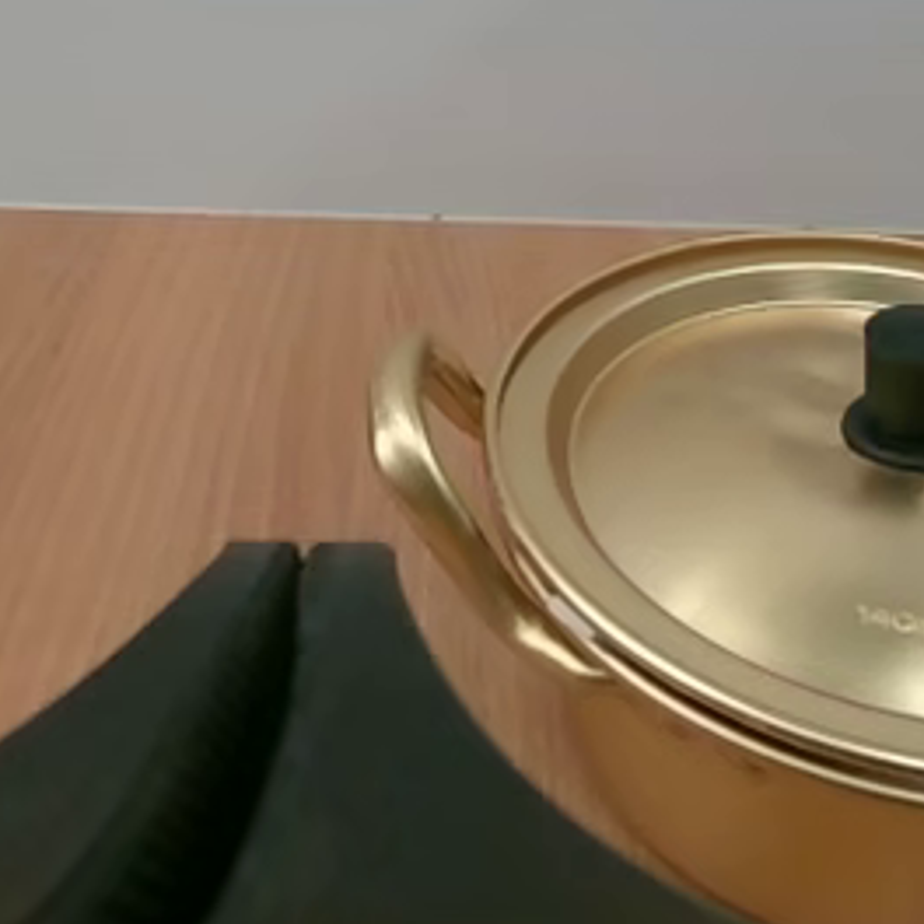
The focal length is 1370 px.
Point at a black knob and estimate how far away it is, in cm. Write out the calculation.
Pixel: (908, 421)
Edge pixels: (912, 471), (917, 306)
Span in pixels = √((917 - 912)² + (471 - 306)²) = 165 px
Physical span ≈ 3.2 cm
Distance from the camera = focal length × physical span / span in pixels = 1370 × 3.2 / 165 = 26.6 cm
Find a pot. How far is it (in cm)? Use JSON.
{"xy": [915, 568], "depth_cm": 24.4}
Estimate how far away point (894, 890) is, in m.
0.236
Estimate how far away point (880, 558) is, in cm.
24.6
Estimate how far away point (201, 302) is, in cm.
45.6
